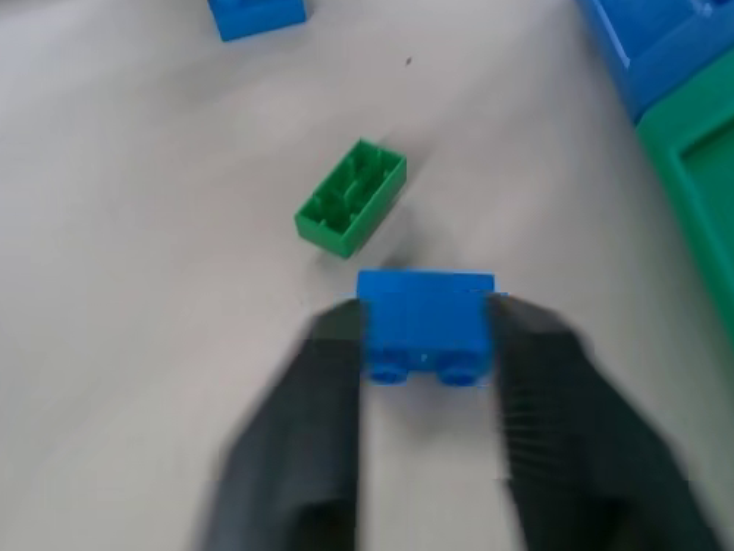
Relative to the camera, the spot at pixel (x=568, y=56) sits at a depth of twenty-one centimetres.
As the crow flies, the spot at pixel (x=397, y=182) to the spot at pixel (x=408, y=365) is six centimetres.
Comparing how far the spot at pixel (x=548, y=96) and the spot at pixel (x=408, y=365) are from the camera, the farther is the spot at pixel (x=548, y=96).
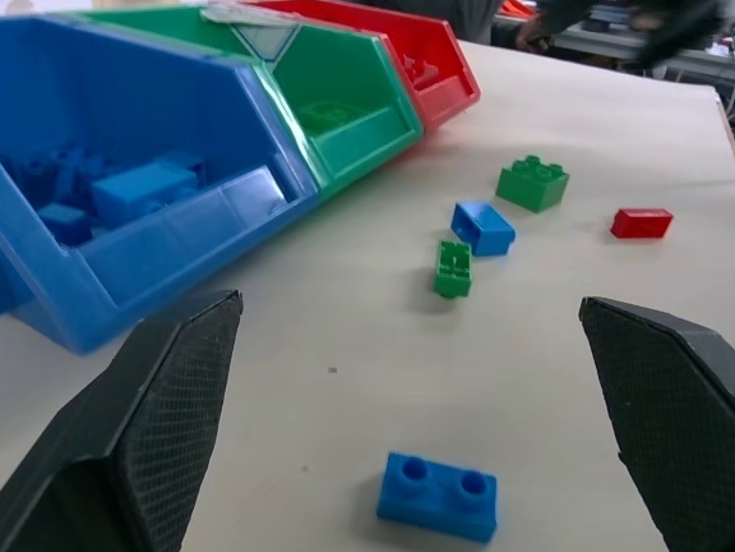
Relative to the camera, the spot at pixel (x=716, y=7) sits at a depth of twenty-eight centimetres.
As the crow flies, the spot at pixel (x=467, y=300) to the spot at pixel (x=255, y=226) is ten centimetres.
Comparing how far the spot at pixel (x=482, y=257) and the spot at pixel (x=266, y=164) are from the camera, the farther is the spot at pixel (x=482, y=257).
